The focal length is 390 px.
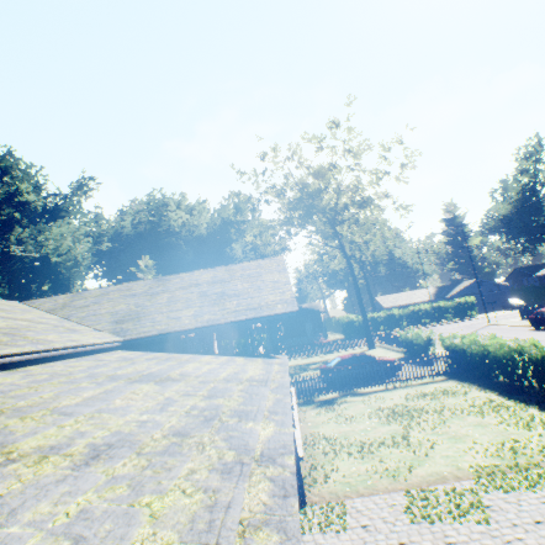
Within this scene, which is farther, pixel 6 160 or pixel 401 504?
pixel 6 160

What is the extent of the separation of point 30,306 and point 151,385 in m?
12.4

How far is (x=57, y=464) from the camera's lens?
229cm

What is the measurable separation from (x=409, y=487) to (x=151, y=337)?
23.4ft

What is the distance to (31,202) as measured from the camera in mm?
41359

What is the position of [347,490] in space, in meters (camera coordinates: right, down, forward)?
(1.82, 5.32, 10.34)

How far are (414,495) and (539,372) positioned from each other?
867 centimetres

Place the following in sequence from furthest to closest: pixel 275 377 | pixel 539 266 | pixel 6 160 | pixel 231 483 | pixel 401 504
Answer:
pixel 539 266
pixel 6 160
pixel 401 504
pixel 275 377
pixel 231 483

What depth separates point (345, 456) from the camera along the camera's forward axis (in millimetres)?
12602

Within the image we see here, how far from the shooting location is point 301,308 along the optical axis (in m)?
68.1

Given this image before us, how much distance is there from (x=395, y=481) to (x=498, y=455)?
2873mm

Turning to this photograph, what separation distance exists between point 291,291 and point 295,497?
29.9 ft

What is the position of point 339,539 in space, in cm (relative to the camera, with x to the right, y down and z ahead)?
(129, 516, 825)

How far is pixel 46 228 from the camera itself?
3833cm

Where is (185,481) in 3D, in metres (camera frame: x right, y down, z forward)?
(-0.45, 1.07, 2.13)

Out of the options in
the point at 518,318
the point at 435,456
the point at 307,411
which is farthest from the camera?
the point at 518,318

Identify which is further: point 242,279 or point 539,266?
point 539,266

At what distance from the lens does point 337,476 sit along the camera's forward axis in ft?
36.9

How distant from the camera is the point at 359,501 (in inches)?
380

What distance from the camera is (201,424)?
323cm

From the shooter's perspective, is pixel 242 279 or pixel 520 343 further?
pixel 520 343

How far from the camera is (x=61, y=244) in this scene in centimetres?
3753

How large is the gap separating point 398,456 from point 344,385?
9.92 metres
